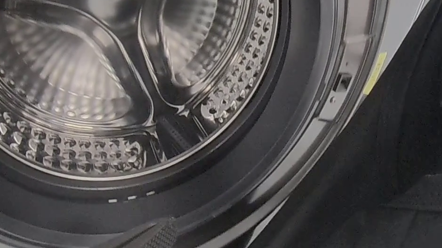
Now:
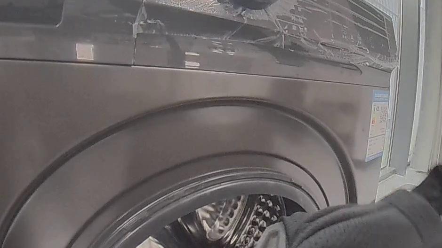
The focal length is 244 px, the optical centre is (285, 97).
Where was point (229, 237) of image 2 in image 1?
[202, 84]
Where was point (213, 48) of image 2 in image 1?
out of view
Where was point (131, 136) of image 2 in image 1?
out of view
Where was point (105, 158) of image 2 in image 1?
out of view
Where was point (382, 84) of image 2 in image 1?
out of view
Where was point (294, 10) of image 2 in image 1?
out of view
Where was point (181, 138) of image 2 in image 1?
out of view
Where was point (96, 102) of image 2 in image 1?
out of view
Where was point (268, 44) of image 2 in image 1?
out of view
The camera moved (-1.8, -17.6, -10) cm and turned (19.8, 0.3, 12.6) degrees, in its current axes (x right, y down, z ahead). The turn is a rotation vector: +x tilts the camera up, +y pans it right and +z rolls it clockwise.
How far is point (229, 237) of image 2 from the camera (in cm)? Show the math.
In image 1: (202, 84)
Lens distortion: too large to triangulate
Depth by eye ≈ 57.0 cm
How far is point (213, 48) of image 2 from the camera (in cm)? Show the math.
In image 1: out of view, so can't triangulate
Depth by eye ≈ 17.9 cm
